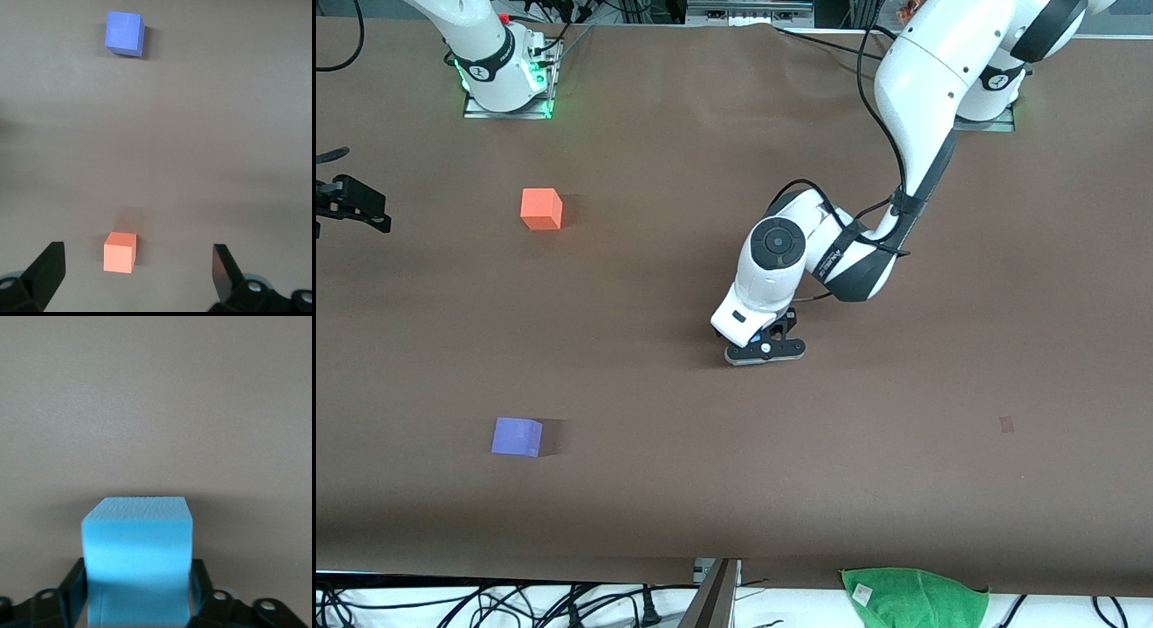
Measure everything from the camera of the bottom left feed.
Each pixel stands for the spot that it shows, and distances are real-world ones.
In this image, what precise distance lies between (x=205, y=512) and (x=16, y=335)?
7.31 inches

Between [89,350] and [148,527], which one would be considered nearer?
[148,527]

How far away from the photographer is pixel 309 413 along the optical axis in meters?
0.196

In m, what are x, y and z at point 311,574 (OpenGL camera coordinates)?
(0.131, -0.086, -0.208)

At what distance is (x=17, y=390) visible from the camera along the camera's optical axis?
0.579ft

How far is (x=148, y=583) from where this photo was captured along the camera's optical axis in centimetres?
13.9

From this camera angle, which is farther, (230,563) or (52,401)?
(230,563)

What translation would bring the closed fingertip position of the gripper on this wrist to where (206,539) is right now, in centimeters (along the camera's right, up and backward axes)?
(5.0, 1.1, -3.4)

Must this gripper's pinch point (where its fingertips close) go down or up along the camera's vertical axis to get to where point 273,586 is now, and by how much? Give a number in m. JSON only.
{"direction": "down", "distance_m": 0.031}

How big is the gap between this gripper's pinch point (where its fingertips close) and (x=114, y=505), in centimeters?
4.6

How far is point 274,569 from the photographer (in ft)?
0.671

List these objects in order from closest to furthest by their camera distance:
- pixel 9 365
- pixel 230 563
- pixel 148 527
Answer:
1. pixel 148 527
2. pixel 9 365
3. pixel 230 563

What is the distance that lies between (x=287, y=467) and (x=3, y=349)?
226 mm

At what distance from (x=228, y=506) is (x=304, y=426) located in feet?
0.284

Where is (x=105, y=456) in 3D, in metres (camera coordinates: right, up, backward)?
(-0.037, 0.011, -0.185)

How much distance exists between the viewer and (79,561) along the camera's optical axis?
149 millimetres

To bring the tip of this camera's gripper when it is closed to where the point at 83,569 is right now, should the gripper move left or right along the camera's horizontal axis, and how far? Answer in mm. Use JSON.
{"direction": "left", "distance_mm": 32}

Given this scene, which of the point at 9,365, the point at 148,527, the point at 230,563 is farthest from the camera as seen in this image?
the point at 230,563

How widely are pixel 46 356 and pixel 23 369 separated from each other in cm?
1.8

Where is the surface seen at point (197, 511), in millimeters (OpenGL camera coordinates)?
(32, -31, -194)

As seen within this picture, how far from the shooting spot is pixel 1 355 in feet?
0.570

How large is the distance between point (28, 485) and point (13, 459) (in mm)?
21

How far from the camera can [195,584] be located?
5.29 inches

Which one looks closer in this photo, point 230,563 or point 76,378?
point 76,378

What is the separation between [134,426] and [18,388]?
3.35 inches

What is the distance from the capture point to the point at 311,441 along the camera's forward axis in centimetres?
19.8

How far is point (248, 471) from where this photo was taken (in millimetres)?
195
